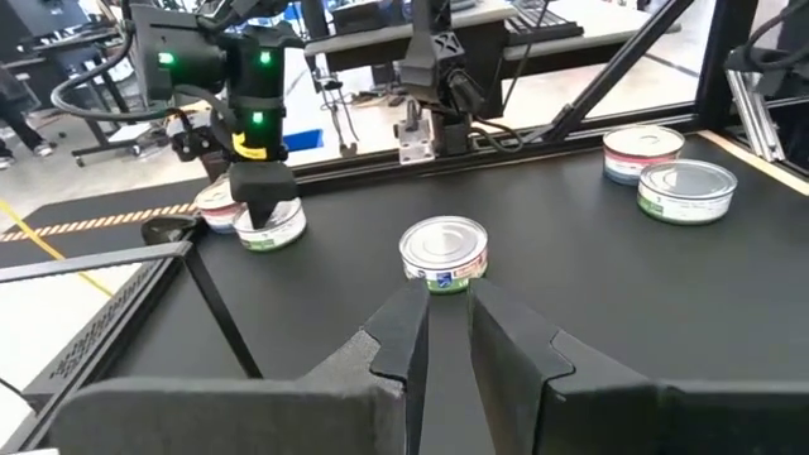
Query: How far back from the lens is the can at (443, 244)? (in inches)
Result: 15.7 in
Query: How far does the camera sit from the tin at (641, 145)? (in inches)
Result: 19.0 in
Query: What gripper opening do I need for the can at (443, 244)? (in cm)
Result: 8.2 cm
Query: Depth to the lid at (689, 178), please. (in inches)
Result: 16.7 in
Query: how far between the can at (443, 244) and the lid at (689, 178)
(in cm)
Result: 27.0 cm
